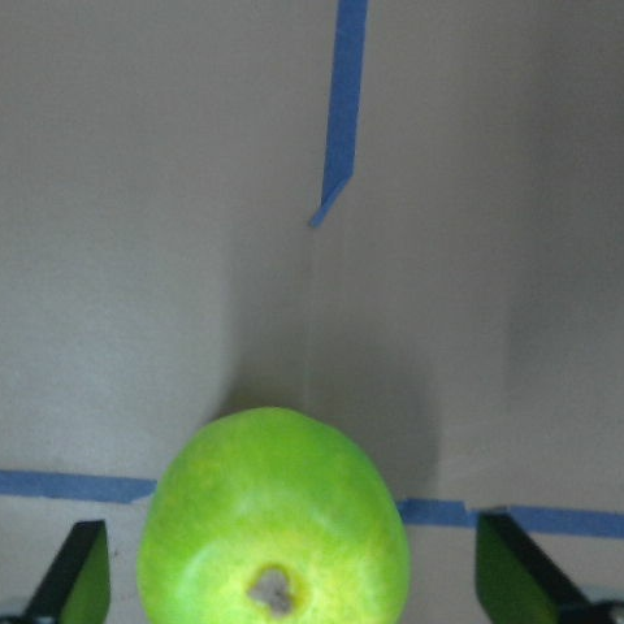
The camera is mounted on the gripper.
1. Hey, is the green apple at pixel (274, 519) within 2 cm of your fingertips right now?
yes
